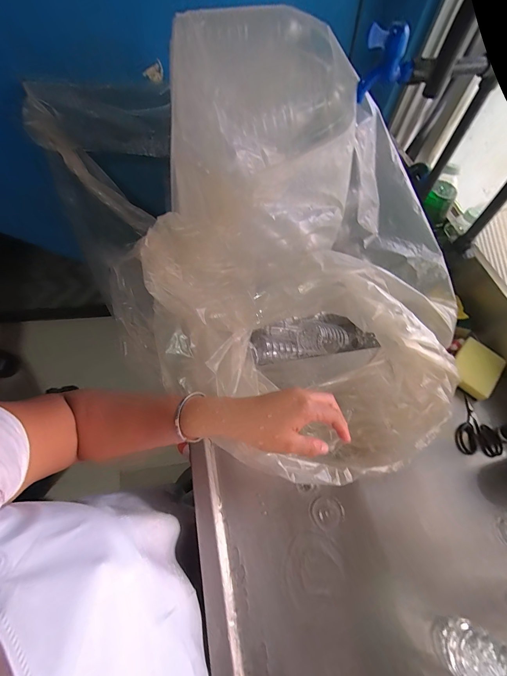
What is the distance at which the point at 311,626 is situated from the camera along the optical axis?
16.16 inches

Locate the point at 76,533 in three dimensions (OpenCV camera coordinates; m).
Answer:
(-0.136, 0.150, 0.238)

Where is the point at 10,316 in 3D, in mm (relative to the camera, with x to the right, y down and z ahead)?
(-1328, -116, 1691)

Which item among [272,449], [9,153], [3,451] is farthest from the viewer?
[9,153]

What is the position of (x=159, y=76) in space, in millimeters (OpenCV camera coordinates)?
(-257, -715, 844)

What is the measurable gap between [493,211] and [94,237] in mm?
1331

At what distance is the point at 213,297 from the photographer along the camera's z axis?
1.569 ft

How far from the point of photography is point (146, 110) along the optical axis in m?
0.903

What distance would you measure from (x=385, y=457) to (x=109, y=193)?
108.5 centimetres

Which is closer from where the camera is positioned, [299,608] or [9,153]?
[299,608]

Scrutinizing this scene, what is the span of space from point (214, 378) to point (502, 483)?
524mm

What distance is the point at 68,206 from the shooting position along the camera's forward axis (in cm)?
110.7

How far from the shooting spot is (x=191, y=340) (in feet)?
1.637

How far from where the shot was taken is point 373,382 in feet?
1.834

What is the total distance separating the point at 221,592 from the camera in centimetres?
41.5

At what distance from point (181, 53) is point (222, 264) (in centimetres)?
29.6

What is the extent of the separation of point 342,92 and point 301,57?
0.125 m

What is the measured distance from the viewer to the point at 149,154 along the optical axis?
0.987 meters

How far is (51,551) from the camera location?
0.210 metres

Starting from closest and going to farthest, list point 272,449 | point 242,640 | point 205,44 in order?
point 272,449
point 242,640
point 205,44

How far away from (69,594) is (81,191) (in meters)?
1.136

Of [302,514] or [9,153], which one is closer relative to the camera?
[302,514]

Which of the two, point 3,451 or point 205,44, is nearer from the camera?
point 3,451
